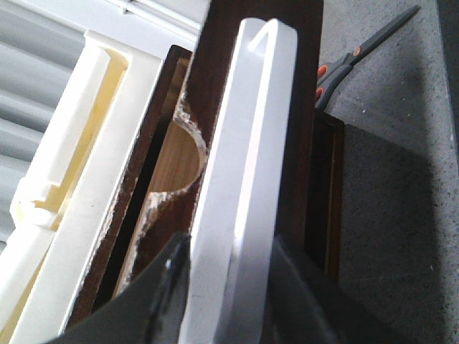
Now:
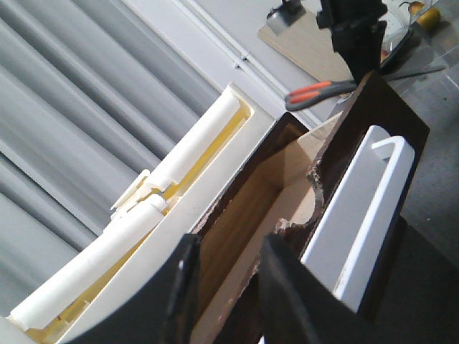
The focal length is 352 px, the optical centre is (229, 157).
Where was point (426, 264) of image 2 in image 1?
[374, 161]
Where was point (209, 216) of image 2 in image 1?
[114, 209]
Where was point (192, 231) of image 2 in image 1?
[99, 235]
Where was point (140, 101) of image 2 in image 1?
[28, 87]
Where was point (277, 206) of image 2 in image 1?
hidden
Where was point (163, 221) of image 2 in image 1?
[57, 238]
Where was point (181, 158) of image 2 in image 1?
[53, 150]
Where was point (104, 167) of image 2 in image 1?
[15, 177]
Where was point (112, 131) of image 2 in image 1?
[7, 134]
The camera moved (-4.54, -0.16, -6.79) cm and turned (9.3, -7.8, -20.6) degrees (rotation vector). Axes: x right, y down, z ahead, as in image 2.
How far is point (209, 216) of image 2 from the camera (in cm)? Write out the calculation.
Match in image 1: (114, 209)
Lens distortion: small
Without the rotation = (114, 209) rotated by (-9.3, 7.8, 20.6) degrees = (141, 229)
Parallax in x = 141 - 209 = -68 px
Pixels from centre = 141 - 229 = -88 px
Depth = (focal length * move right - pixels from centre * move ahead) / parallax = (352 * (-4.54) - (-88) * (-6.79)) / (-68) = (-1598.08 - 597.52) / (-68) = -2195.6 / (-68) = 32.3 cm
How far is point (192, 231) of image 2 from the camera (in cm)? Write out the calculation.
Match in image 1: (99, 235)
Lens distortion: small
Without the rotation = (99, 235) rotated by (-9.3, 7.8, 20.6) degrees = (118, 248)
Parallax in x = 118 - 192 = -74 px
Pixels from centre = 118 - 229 = -111 px
Depth = (focal length * move right - pixels from centre * move ahead) / parallax = (352 * (-4.54) - (-111) * (-6.79)) / (-74) = (-1598.08 - 753.69) / (-74) = -2351.77 / (-74) = 31.8 cm
